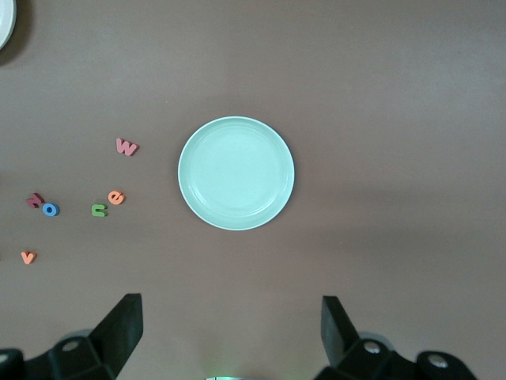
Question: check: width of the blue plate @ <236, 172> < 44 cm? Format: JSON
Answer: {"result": true}

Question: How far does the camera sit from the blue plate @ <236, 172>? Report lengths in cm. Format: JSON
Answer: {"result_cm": 54.1}

